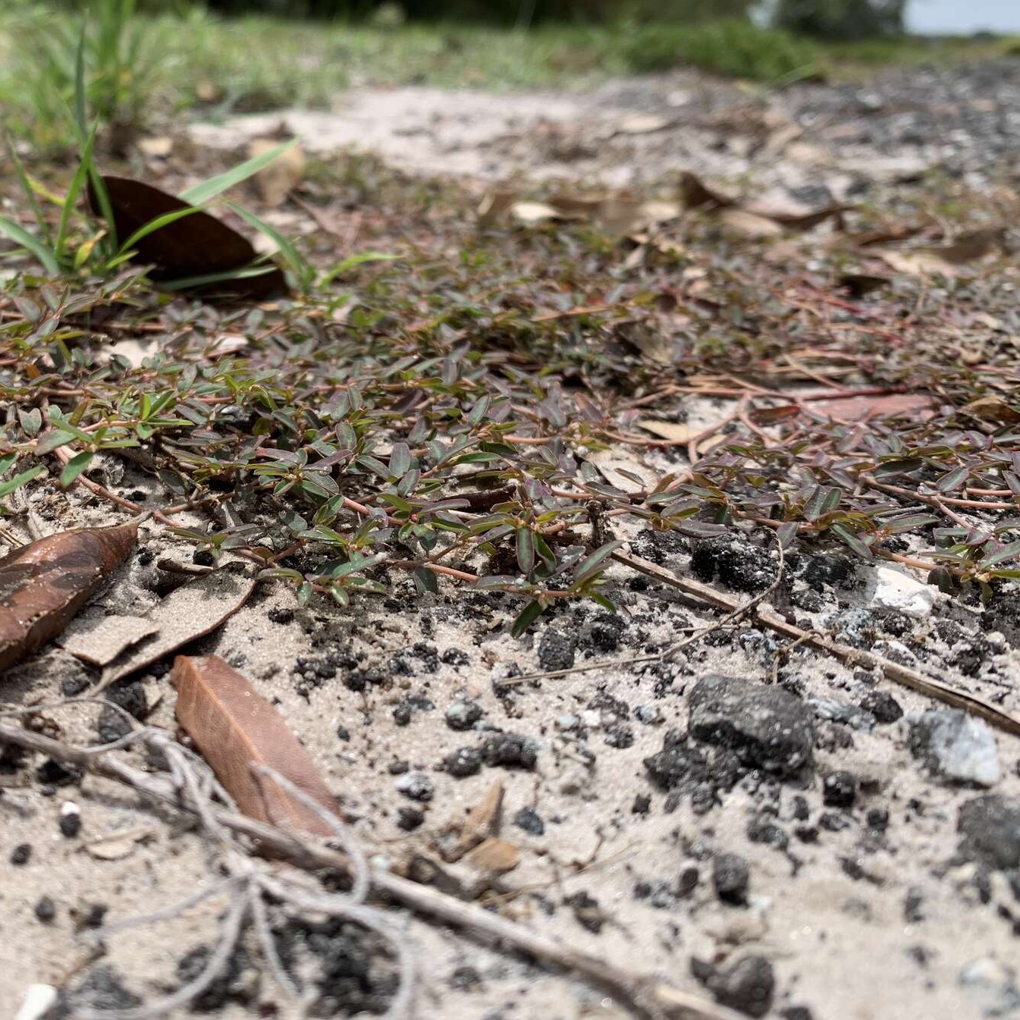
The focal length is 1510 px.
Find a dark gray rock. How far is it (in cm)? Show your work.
Pixel: (753, 723)
Edges: (689, 694), (811, 750)
Apparent size = √((811 - 689)² + (750 - 694)²) = 134 px
Actual size ≈ 2.6 cm
Depth = focal length · actual size / apparent size = 1510 · 2.6 / 134 = 29.3 cm
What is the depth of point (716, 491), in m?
0.351
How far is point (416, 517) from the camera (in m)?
0.340
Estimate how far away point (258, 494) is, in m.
0.361
